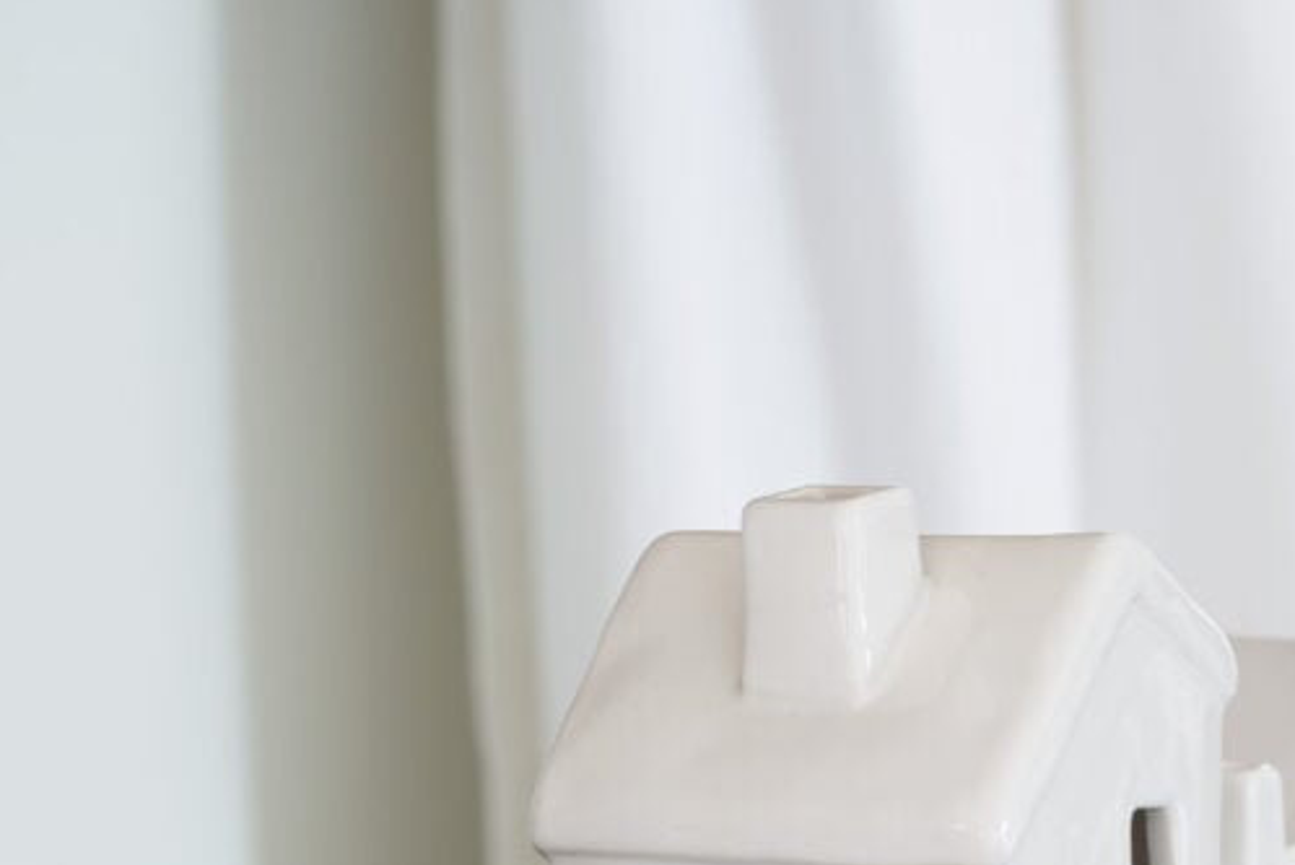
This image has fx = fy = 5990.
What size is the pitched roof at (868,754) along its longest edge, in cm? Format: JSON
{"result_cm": 9.5}
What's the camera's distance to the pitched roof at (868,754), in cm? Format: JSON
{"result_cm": 81.0}
